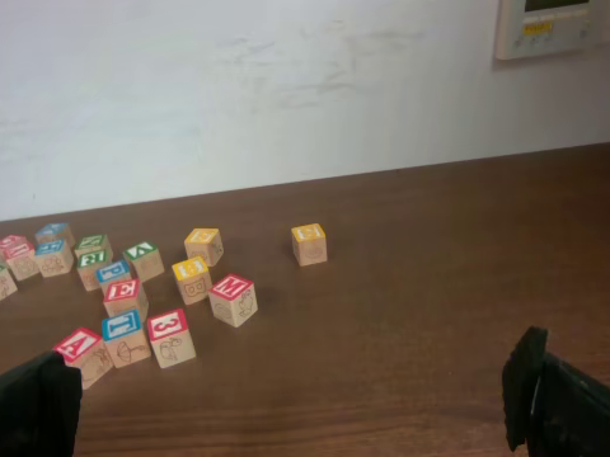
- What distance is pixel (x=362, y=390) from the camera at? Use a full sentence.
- Pixel (x=362, y=390) is at a depth of 297 millimetres.
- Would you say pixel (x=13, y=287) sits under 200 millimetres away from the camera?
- no
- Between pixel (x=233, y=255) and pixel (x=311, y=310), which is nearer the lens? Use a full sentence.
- Of pixel (x=311, y=310) and pixel (x=233, y=255), the lower depth value goes to pixel (x=311, y=310).
